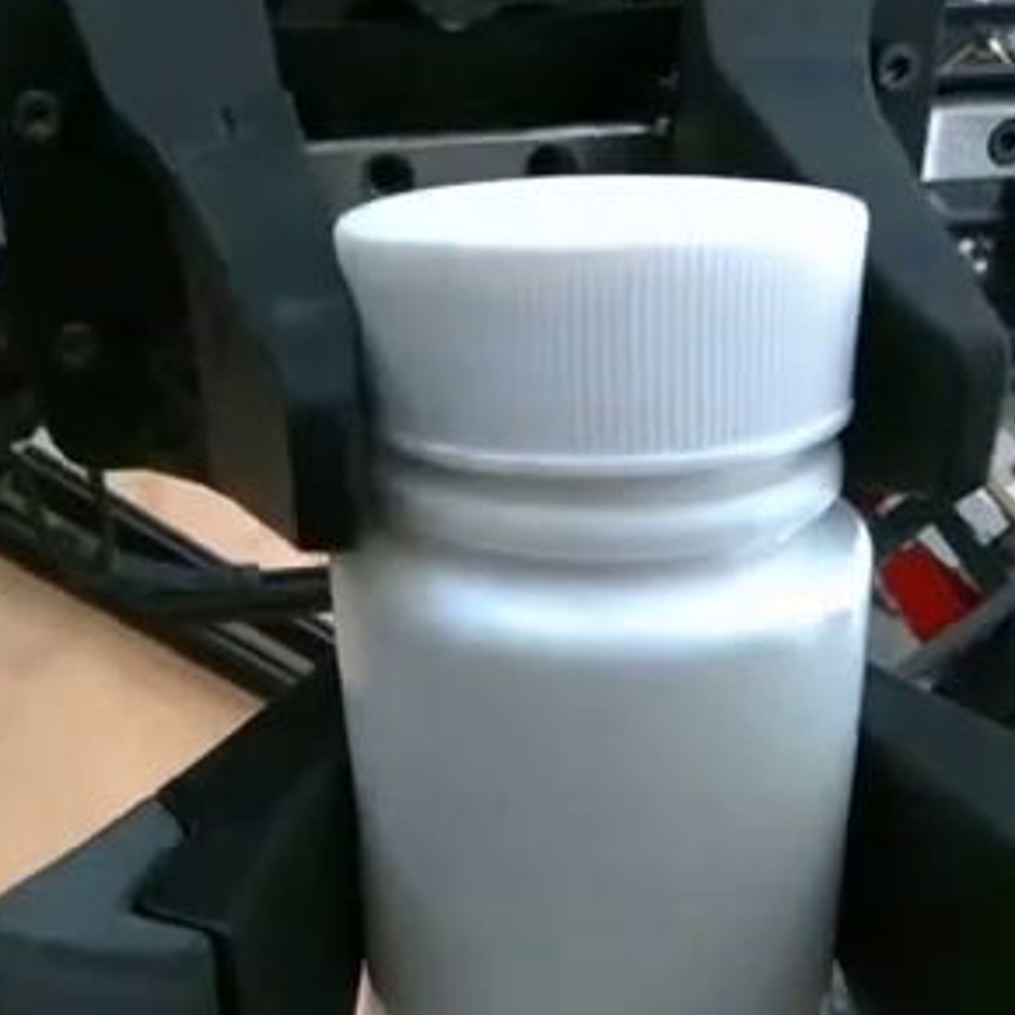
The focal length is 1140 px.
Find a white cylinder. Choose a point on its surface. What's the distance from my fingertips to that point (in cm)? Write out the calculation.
Where the fingertips would meet: pixel (569, 679), depth: about 11.0 cm
White cylinder: pixel (600, 589), depth: about 7.3 cm
Forward = object depth - fingertip depth = 7.3 - 11.0 = -3.7 cm
Right of the fingertips: about -0.1 cm
Down from the fingertips: about -1.2 cm
Total distance = sqrt(forward^2 + right^2 + down^2) = sqrt((-3.7)^2 + (-0.1)^2 + (-1.2)^2) = 3.9 cm
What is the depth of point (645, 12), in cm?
13.4
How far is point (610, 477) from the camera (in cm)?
7.1
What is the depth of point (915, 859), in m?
0.078
